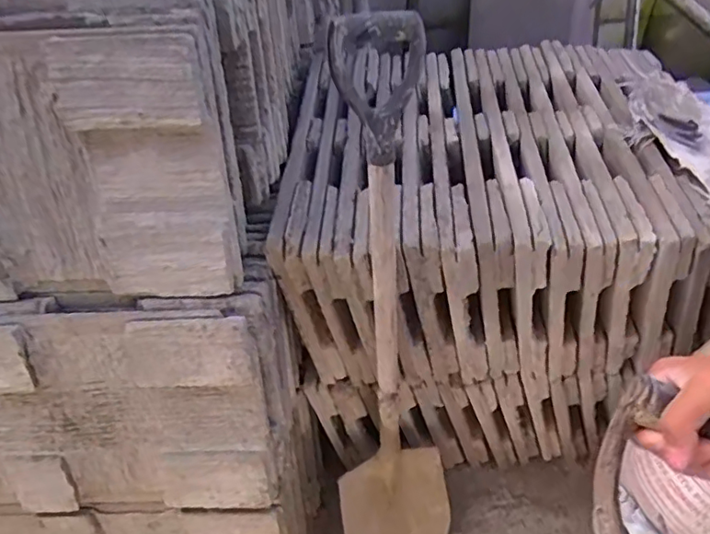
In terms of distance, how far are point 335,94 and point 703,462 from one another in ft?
3.48

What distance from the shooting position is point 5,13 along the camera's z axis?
800 millimetres

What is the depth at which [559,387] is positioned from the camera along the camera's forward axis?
3.546 ft

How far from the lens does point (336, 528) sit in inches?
48.71

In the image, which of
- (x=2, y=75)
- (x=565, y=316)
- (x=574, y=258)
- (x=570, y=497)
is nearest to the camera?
(x=2, y=75)

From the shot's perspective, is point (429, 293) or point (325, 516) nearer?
point (429, 293)

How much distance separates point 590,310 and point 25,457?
958mm

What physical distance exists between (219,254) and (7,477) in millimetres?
526

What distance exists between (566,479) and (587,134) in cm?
76.0

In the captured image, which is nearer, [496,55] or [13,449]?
[13,449]

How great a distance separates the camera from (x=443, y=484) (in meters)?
1.12

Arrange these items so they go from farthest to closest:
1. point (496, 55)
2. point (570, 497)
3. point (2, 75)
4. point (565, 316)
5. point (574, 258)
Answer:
point (496, 55)
point (570, 497)
point (565, 316)
point (574, 258)
point (2, 75)

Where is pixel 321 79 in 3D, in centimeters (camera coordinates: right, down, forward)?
(-7.4, -42.7, 132.0)

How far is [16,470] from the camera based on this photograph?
3.030 feet

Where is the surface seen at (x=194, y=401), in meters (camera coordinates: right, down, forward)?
(-0.246, 0.208, 0.872)

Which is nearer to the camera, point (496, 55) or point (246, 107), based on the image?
point (246, 107)

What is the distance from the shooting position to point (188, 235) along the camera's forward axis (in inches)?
31.54

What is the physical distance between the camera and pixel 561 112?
113.3 centimetres

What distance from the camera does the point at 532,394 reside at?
110.7 cm

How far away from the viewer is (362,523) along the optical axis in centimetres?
109.9

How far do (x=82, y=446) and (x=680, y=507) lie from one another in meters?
0.96

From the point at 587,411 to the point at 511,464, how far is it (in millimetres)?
238

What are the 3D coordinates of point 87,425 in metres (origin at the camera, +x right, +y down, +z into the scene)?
(-0.418, 0.250, 0.899)
